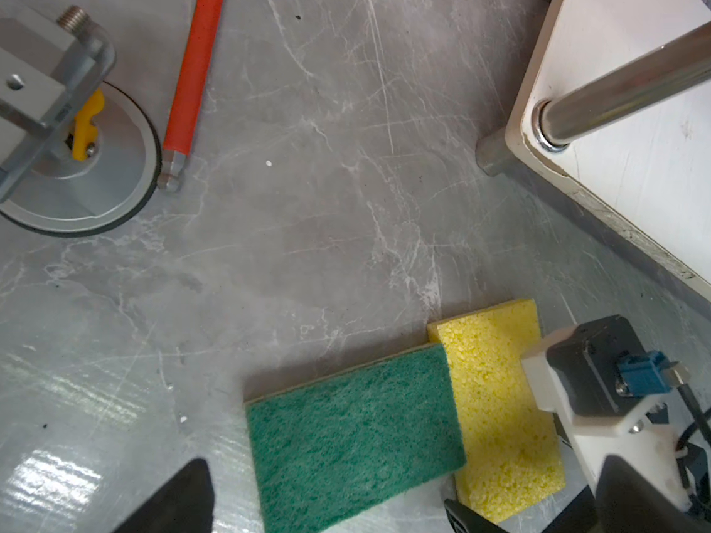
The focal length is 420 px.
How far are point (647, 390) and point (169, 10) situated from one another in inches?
11.36

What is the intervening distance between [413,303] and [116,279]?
15.8 cm

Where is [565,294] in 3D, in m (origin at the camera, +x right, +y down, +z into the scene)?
(0.161, 0.020, 0.305)

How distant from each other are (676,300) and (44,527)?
0.446 meters

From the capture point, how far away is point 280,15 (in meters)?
0.251

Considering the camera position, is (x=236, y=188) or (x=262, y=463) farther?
(x=236, y=188)

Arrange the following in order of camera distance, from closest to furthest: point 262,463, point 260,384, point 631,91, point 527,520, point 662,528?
point 662,528
point 631,91
point 262,463
point 260,384
point 527,520

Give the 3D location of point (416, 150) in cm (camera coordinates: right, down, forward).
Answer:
(4.1, -7.2, 27.4)

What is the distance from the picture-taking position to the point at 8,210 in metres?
0.204

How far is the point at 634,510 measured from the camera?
79 mm

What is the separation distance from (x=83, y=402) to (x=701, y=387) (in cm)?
45.5

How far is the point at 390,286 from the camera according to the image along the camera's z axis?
0.861 feet

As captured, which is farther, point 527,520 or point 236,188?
point 527,520

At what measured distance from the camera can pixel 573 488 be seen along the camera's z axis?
11.64 inches

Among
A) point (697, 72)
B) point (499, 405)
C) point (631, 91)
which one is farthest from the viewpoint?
point (499, 405)

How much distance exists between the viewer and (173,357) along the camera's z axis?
226 mm

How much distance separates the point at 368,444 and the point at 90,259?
162mm

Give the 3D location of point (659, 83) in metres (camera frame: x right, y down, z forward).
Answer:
(0.136, -0.077, 0.169)

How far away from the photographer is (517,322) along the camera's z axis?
271mm

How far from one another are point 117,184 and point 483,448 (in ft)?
0.786

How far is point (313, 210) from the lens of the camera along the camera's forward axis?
0.251 meters

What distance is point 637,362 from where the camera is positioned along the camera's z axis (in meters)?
0.163

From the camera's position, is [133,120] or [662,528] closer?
[662,528]
